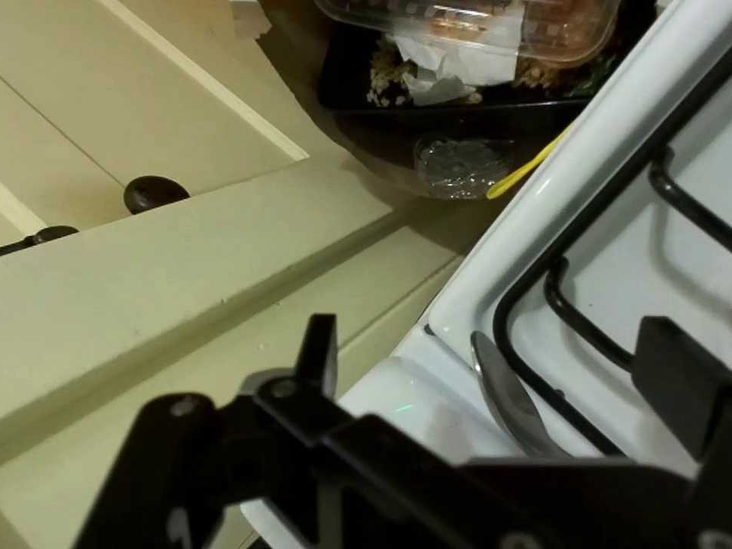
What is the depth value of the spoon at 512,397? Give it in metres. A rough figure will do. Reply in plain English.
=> Measured from the camera, the spoon at 512,397 is 0.25 meters away.
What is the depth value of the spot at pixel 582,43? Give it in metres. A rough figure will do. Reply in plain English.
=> Measured from the camera, the spot at pixel 582,43 is 0.38 meters away.
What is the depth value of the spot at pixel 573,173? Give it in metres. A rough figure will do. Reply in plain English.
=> Measured from the camera, the spot at pixel 573,173 is 0.22 meters away.
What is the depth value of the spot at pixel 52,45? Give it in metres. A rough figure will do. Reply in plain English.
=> Measured from the camera, the spot at pixel 52,45 is 0.70 meters away.
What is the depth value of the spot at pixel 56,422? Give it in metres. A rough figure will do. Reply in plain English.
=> Measured from the camera, the spot at pixel 56,422 is 0.28 meters away.
